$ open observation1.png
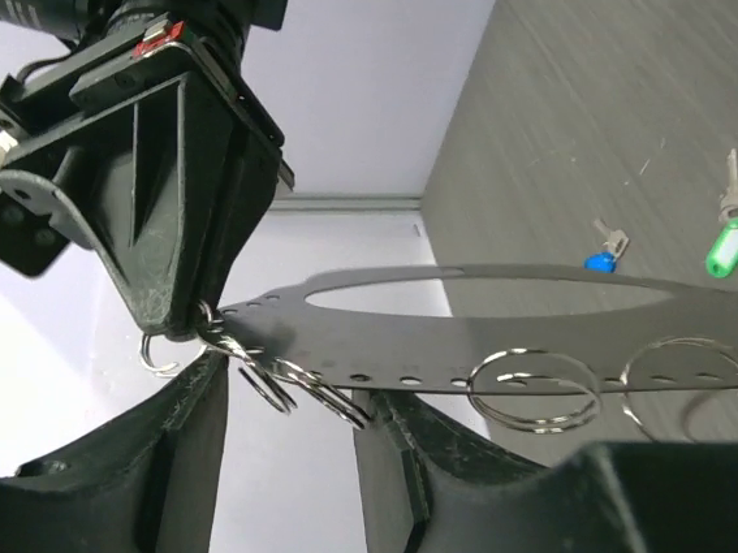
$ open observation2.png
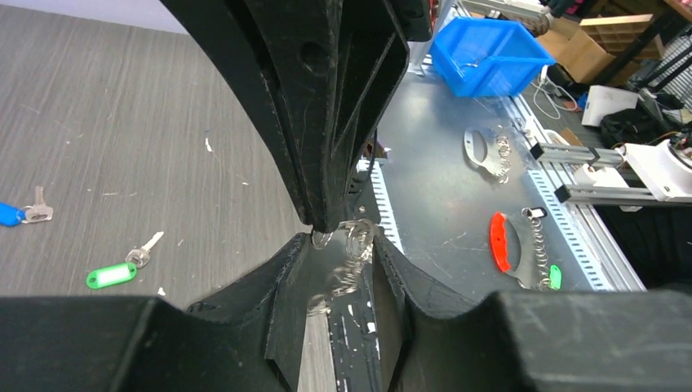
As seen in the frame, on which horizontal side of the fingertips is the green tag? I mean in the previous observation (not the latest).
right

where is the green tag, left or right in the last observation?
left

